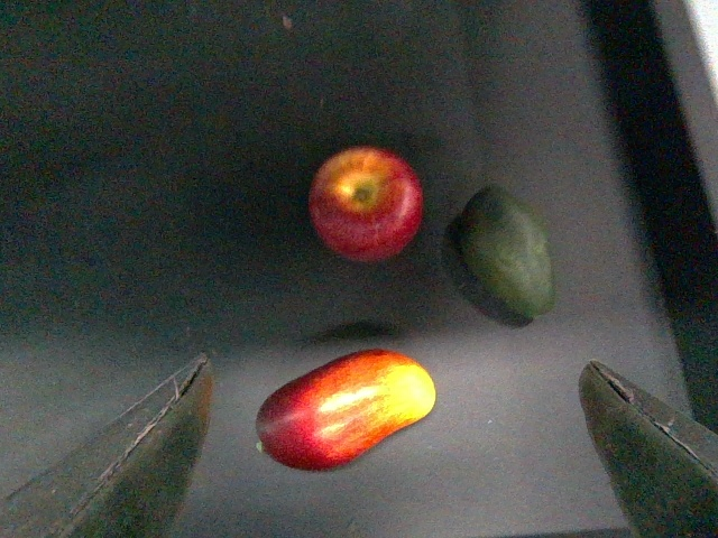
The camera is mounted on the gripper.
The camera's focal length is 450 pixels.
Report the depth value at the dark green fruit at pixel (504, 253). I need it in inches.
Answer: 12.1 in
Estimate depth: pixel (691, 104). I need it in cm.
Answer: 29.5 cm
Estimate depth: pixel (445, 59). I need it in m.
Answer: 0.396 m
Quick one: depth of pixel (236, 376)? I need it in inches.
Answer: 13.2 in
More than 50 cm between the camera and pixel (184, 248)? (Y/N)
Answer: N
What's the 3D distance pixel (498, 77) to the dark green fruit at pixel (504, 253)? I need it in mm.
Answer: 180 mm
